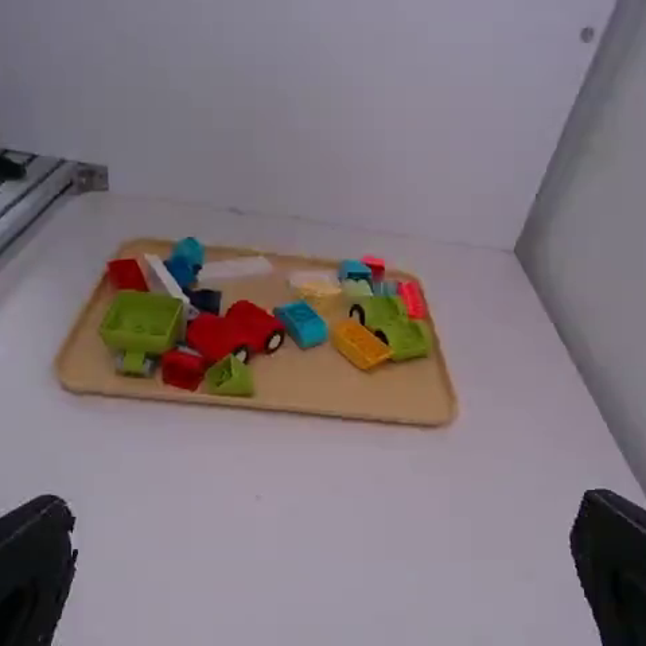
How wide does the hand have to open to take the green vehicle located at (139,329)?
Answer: 68 millimetres
